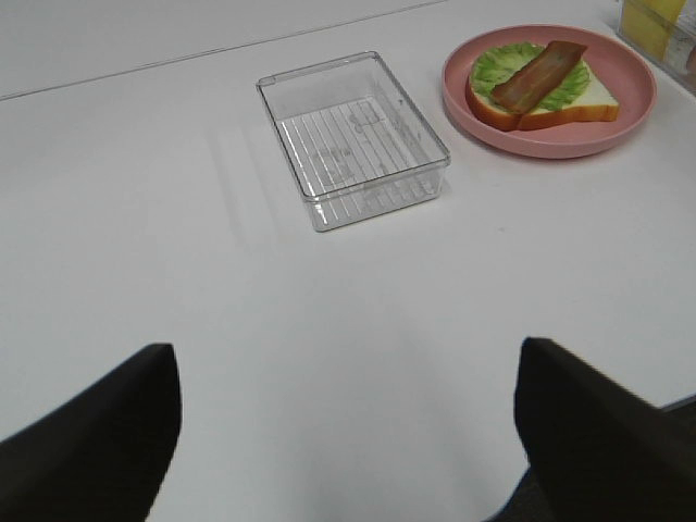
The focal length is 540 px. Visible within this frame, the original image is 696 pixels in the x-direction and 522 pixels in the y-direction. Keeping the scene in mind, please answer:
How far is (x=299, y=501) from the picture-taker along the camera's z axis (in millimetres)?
331

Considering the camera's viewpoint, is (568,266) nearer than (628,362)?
No

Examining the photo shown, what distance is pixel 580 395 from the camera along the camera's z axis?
0.09 meters

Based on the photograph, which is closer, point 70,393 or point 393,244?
point 70,393

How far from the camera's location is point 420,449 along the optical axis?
13.66 inches

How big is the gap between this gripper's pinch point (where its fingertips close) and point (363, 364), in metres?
0.28

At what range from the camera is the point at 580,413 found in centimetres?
9.3

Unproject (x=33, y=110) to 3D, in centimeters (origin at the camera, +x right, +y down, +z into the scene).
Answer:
(-35.8, -14.5, 62.1)

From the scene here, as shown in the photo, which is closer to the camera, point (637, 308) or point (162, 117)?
point (637, 308)

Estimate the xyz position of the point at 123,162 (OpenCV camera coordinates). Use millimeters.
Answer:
(-228, -76, 552)

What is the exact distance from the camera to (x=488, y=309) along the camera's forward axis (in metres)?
0.41

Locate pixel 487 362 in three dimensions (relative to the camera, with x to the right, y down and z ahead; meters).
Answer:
(0.101, 0.089, 0.384)

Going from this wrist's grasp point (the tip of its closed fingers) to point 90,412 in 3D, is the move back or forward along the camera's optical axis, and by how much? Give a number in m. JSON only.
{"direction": "back", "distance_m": 0.034}

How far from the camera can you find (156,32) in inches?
28.43

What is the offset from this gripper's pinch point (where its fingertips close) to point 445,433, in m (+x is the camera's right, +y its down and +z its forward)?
(0.065, 0.097, 0.233)

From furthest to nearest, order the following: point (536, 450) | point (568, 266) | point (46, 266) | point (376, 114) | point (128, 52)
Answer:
point (128, 52)
point (376, 114)
point (46, 266)
point (568, 266)
point (536, 450)

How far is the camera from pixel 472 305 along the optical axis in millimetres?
417

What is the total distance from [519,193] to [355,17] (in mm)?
368

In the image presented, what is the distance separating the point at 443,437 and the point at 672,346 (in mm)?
180

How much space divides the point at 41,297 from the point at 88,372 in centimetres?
9.2

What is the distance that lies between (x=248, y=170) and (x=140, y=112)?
6.64 inches

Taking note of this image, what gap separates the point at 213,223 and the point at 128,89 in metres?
0.26

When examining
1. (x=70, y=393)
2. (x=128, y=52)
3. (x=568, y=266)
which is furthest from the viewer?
(x=128, y=52)

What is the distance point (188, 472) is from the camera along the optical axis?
0.35 meters

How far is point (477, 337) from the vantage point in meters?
0.40

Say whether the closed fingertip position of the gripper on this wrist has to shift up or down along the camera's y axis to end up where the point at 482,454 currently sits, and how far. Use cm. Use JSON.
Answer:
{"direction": "down", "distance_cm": 10.6}

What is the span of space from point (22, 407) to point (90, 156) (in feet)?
0.90
